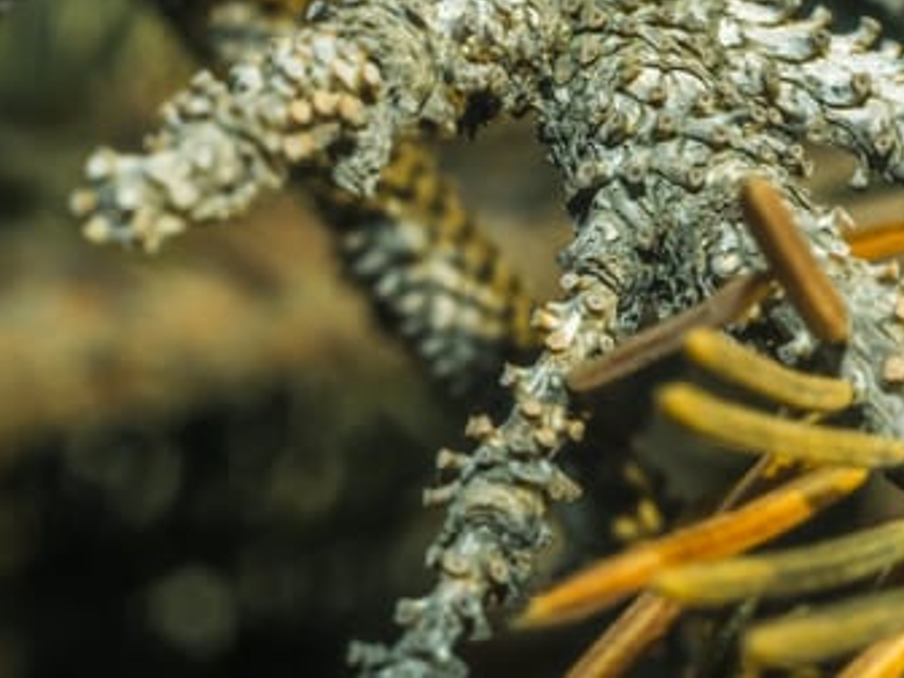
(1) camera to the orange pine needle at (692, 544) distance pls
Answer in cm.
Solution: 9.4 cm
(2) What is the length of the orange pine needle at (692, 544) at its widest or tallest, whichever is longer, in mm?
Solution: 14 mm
